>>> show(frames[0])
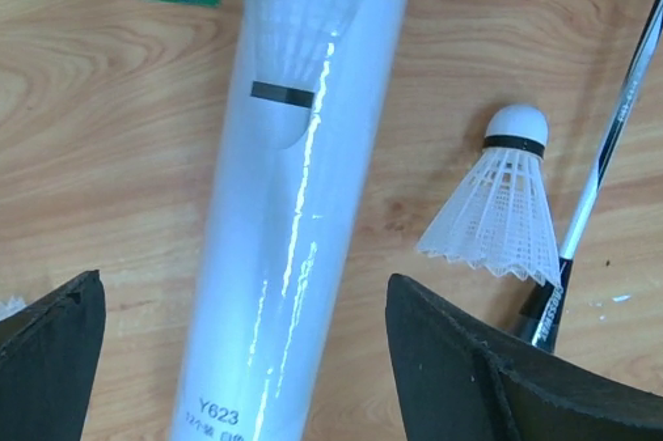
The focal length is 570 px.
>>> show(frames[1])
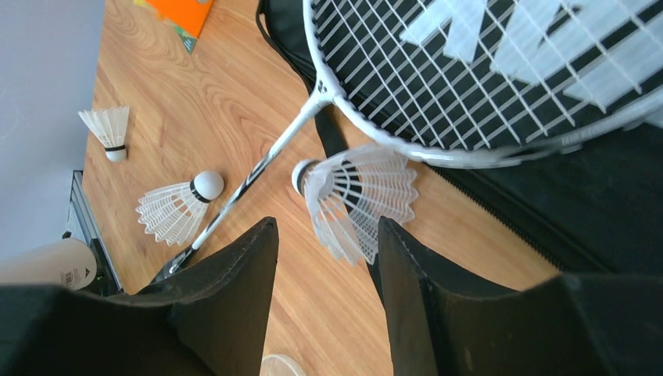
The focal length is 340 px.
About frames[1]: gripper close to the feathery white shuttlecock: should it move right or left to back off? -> right
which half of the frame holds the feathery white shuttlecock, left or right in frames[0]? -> right
